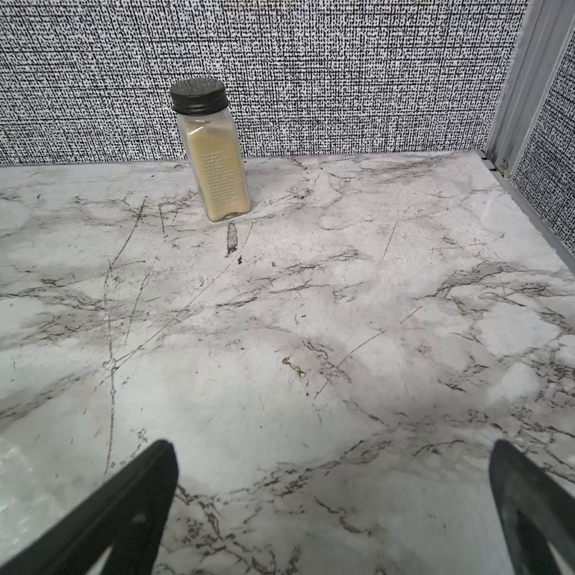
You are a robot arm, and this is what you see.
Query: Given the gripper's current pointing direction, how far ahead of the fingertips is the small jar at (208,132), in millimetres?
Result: 219
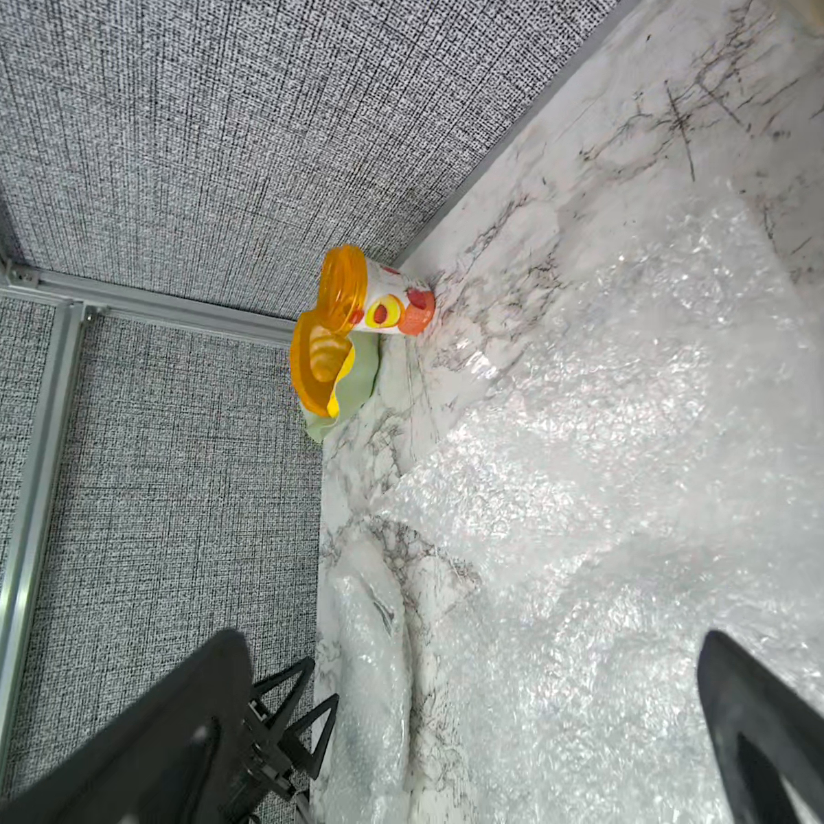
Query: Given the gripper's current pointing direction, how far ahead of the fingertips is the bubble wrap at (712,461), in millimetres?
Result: 147
